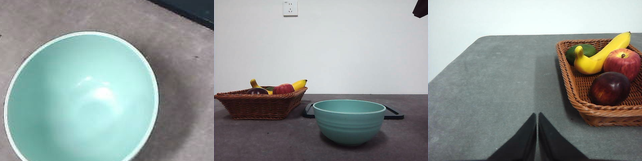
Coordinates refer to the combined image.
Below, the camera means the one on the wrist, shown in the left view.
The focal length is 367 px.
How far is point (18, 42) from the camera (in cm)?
38.2
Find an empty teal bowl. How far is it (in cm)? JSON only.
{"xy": [80, 105], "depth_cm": 33.3}
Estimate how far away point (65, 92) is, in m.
0.333
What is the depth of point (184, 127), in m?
0.302
